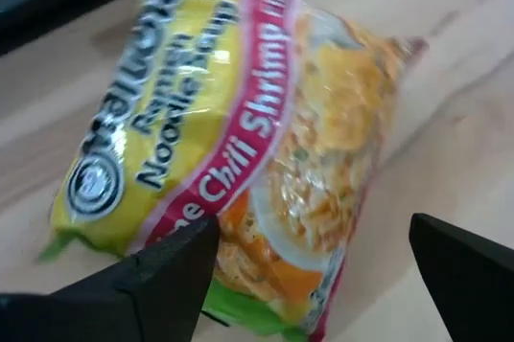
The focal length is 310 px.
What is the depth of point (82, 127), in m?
0.127
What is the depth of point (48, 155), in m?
0.123
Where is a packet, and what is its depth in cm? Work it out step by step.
Location: (238, 132)
Edge pixels: (102, 103), (363, 196)
Size in the image = sqrt((363 - 102)^2 + (196 - 103)^2) = 277 px
Real size ≈ 9.4 cm
Distance = focal length * real size / size in the image = 310 * 9.4 / 277 = 10.5 cm
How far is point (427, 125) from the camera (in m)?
0.166
